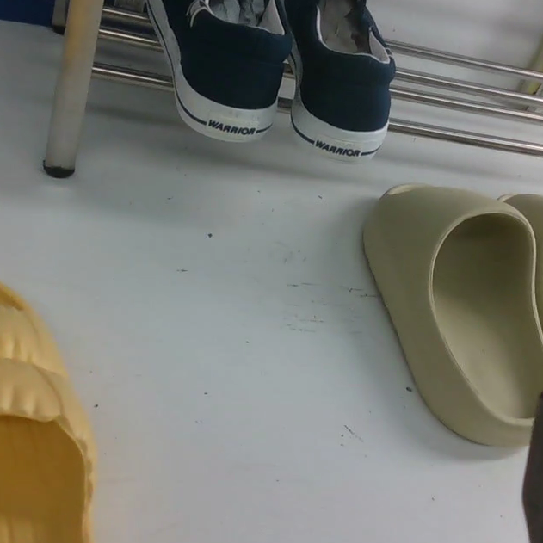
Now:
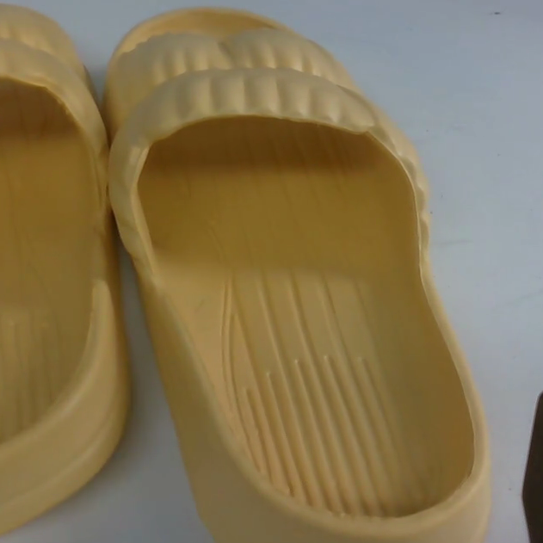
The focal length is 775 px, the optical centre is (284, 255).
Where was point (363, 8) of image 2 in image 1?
[79, 255]
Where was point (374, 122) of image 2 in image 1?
[60, 411]
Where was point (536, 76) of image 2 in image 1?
[202, 332]
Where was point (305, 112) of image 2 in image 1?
[7, 407]
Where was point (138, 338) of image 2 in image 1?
out of view
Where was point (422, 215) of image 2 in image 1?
[90, 477]
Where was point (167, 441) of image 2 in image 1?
out of view
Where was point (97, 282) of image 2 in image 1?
out of view
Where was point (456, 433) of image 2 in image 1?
out of view
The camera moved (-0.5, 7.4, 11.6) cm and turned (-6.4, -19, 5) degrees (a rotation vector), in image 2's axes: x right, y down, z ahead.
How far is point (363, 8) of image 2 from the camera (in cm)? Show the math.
In image 1: (79, 255)
Lens distortion: small
Without the rotation = (79, 255) rotated by (6.4, 19, -5) degrees = (337, 175)
Parallax in y = 175 - 8 = 167 px
Pixels from centre = 175 - 255 = -80 px
Depth = (focal length * move down - pixels from centre * move ahead) / parallax = (775 * 7.4 - (-80) * 11.6) / 167 = (5735 - (-928)) / 167 = 6663 / 167 = 39.9 cm
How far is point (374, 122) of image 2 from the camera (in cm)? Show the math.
In image 1: (60, 411)
Lens distortion: small
Without the rotation = (60, 411) rotated by (6.4, 19, -5) degrees = (334, 325)
Parallax in y = 325 - 122 = 203 px
Pixels from centre = 325 - 255 = 70 px
Depth = (focal length * move down - pixels from centre * move ahead) / parallax = (775 * 7.4 - 70 * 11.6) / 203 = (5735 - 812) / 203 = 4923 / 203 = 24.3 cm
